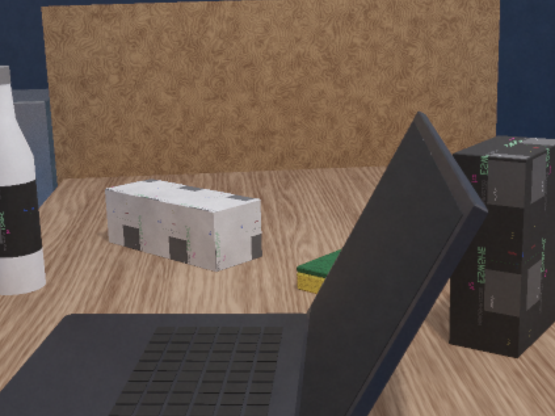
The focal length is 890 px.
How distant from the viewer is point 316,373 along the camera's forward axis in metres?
0.606

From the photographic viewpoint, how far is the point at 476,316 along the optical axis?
735mm

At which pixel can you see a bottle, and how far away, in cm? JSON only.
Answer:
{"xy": [7, 192], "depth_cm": 89.1}

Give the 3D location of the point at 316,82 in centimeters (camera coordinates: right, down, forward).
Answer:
(6.6, -21.0, 148.0)

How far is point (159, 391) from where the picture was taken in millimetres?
652

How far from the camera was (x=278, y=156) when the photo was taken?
150.6 cm

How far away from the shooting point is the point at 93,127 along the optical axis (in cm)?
147.6

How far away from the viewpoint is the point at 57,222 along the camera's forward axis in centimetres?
120.6

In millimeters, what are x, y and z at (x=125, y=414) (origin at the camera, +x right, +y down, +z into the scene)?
(-106, 144, 619)

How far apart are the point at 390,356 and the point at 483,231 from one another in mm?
293

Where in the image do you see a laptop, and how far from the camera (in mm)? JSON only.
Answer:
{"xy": [211, 389], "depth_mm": 654}

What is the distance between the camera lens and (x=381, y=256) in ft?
1.934

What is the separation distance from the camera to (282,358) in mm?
706

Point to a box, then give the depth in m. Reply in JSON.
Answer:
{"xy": [185, 223], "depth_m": 0.989}
